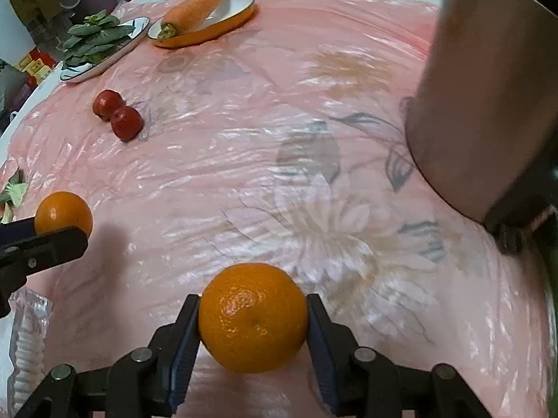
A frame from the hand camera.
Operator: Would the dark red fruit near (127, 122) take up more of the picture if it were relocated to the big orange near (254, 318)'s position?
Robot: Yes
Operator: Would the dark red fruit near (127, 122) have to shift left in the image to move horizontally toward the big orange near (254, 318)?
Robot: No
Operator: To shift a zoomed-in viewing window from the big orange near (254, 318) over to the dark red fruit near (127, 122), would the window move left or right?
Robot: Left
